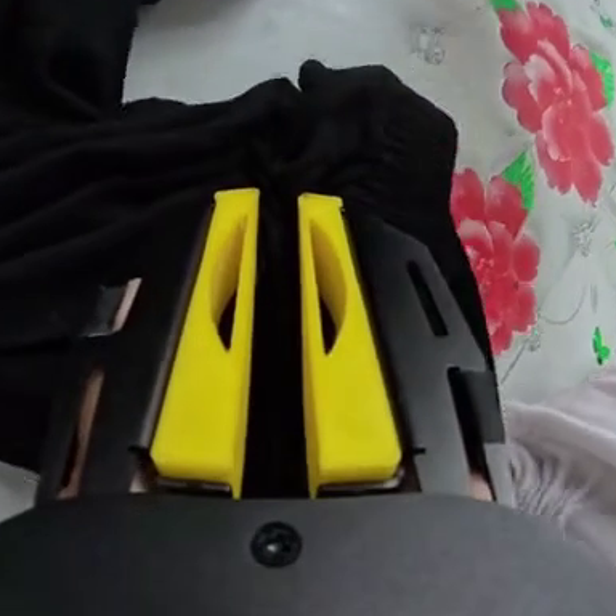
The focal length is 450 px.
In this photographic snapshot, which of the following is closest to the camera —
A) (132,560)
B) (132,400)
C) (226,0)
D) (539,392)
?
(132,560)

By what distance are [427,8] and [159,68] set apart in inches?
8.17

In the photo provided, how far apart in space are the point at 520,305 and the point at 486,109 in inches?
5.87

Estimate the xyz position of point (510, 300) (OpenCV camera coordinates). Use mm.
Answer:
(148, 0, 317)

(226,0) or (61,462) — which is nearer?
(61,462)

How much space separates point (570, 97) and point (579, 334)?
22.4cm

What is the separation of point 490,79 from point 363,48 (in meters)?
0.123

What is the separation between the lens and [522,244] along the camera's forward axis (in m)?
0.323

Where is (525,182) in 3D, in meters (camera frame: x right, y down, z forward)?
(0.173, -0.092, 0.324)

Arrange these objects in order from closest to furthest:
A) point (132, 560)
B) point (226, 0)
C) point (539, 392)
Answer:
1. point (132, 560)
2. point (226, 0)
3. point (539, 392)

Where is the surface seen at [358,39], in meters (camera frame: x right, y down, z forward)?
(0.033, -0.164, 0.245)

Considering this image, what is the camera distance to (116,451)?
0.067 metres

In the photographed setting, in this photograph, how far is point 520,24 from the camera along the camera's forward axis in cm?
32.6

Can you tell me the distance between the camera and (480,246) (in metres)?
0.300

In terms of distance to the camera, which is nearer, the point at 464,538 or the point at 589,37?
the point at 464,538

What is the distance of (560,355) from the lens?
13.80 inches

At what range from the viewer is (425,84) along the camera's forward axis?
27.2cm

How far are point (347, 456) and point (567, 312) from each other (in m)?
0.357

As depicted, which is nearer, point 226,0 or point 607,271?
point 226,0

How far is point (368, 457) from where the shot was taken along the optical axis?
71 millimetres

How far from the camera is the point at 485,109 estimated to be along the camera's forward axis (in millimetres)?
301

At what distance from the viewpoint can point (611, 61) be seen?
0.417 metres

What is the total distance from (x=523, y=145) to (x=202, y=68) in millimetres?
259
